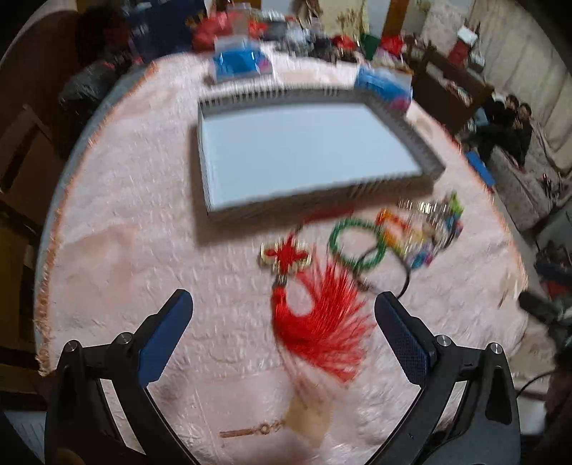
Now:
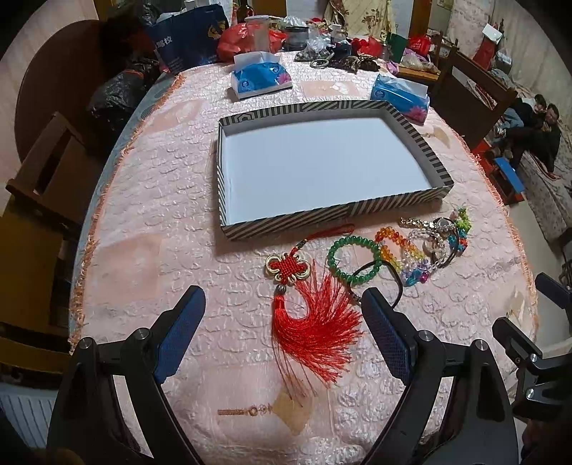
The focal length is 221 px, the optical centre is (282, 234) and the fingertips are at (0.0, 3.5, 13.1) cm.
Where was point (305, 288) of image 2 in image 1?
[308, 278]
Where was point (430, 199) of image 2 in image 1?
[425, 182]
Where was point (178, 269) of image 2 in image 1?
[154, 265]
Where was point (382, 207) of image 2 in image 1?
[380, 190]
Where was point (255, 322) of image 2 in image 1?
[253, 322]
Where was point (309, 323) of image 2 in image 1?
[316, 318]
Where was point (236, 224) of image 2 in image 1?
[225, 209]
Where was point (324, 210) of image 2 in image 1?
[320, 191]
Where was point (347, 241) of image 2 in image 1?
[348, 225]
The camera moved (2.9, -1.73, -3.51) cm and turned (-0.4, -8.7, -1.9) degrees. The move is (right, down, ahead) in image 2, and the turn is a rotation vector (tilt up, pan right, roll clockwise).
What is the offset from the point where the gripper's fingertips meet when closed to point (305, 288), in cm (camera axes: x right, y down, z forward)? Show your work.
Match in image 1: (308, 278)
Lens distortion: small
With the camera's turn undone = (308, 278) rotated by (0.4, 8.7, 1.9) degrees = (341, 279)
Parallax in x = 341 - 305 = 36 px
Pixels from centre = 341 - 282 = 59 px
Depth = (focal length * move right - pixels from centre * move ahead) / parallax = (221 * 2.9 - 59 * (-3.51)) / 36 = (640.9 - (-207.09)) / 36 = 847.99 / 36 = 23.6 cm
Right of the camera = (x - centre x) * depth / focal length = (305 - 282) * 23.6 / 221 = 2.5 cm
Down from the camera = (y - centre y) * depth / focal length = (288 - 234) * 23.6 / 221 = 5.8 cm
Offset = (right, down, depth) - fingertips = (2.5, 5.8, 23.6) - (0.0, 3.5, 13.1) = (2.5, 2.3, 10.5) cm
Between the fingers? no
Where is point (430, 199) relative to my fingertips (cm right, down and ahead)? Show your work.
Match in image 1: (425, 182)
Lens distortion: noticeable, but triangulation still works here
With the camera's turn undone = (425, 182) rotated by (0.4, 8.7, 1.9) degrees = (481, 180)
Parallax in x = 481 - 430 = 51 px
Pixels from centre = 481 - 282 = 199 px
Depth = (focal length * move right - pixels from centre * move ahead) / parallax = (221 * 2.9 - 199 * (-3.51)) / 51 = (640.9 - (-698.49)) / 51 = 1339.39 / 51 = 26.3 cm
Right of the camera ~ 21.3 cm
Down from the camera ~ -5.1 cm
Offset = (right, down, depth) - fingertips = (21.3, -5.1, 26.3) - (0.0, 3.5, 13.1) = (21.3, -8.6, 13.2) cm
Between the fingers? no
